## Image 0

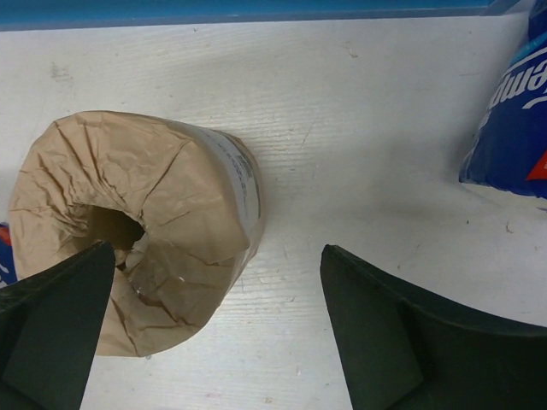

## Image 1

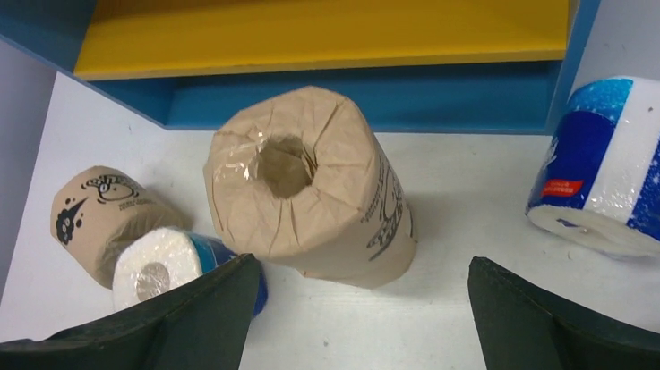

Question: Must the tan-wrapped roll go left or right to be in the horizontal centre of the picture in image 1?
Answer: right

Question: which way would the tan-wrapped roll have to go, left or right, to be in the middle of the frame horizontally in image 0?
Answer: right

